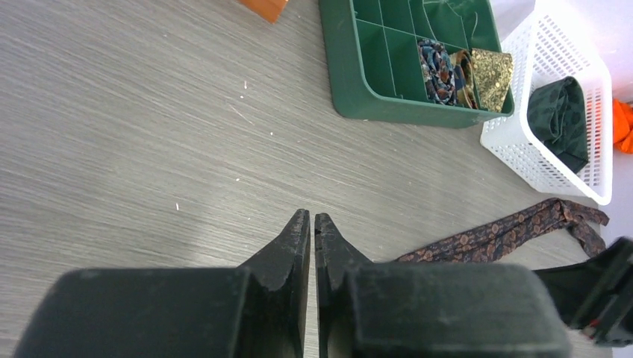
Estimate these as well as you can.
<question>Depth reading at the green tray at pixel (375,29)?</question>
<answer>16.8 inches</answer>
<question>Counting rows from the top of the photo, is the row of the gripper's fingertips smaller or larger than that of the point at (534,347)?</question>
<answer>smaller</answer>
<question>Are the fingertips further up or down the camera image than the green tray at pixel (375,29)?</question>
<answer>down</answer>
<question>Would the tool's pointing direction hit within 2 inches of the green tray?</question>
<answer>no</answer>
